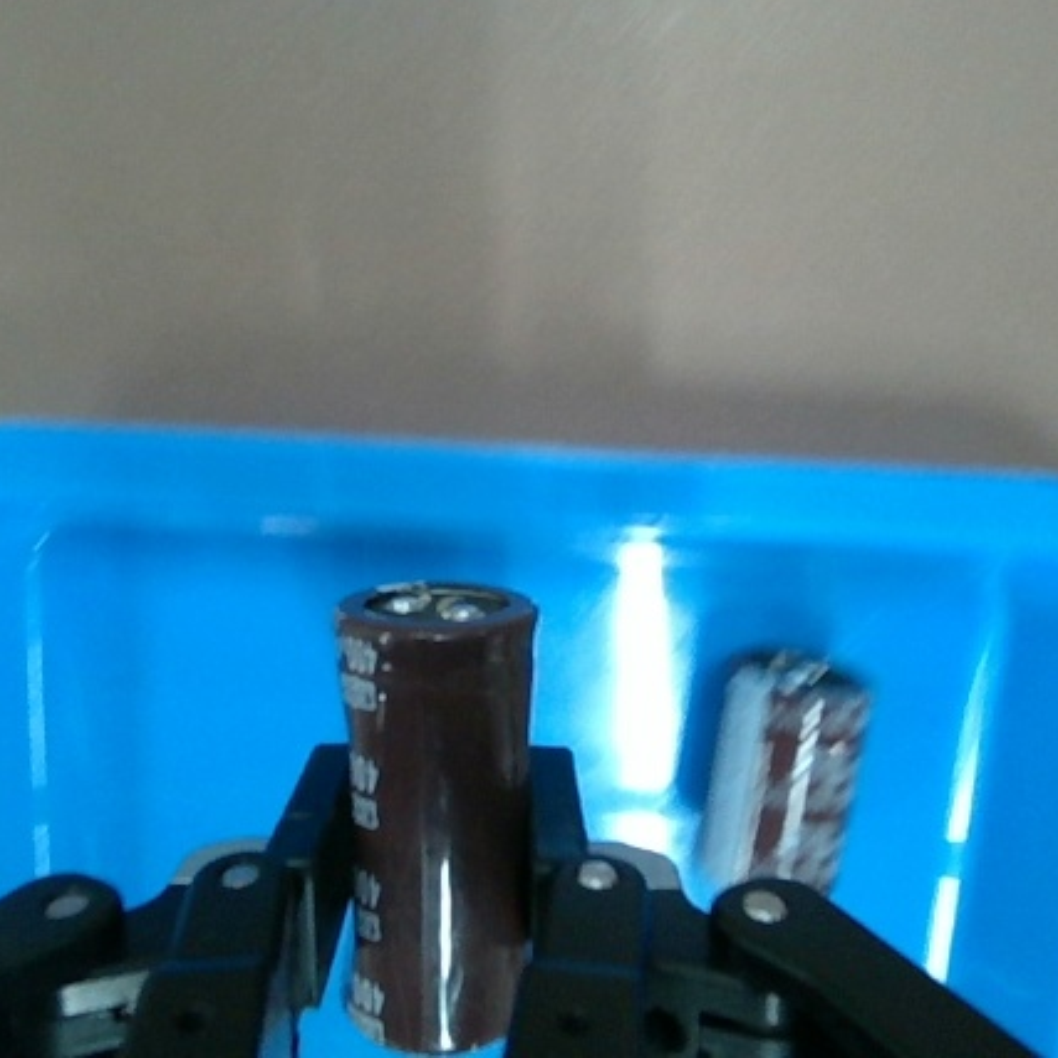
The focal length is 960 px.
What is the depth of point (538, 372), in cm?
20.4
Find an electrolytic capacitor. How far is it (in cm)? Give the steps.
Location: (437, 799)
Opposite edges: (353, 820), (531, 820)
Size in the image = 531 − 353 = 178 px
True size ≈ 2.5 cm
Distance = focal length × true size / size in the image = 960 × 2.5 / 178 = 13.5 cm
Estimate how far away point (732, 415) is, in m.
0.205
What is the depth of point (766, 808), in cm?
19.1
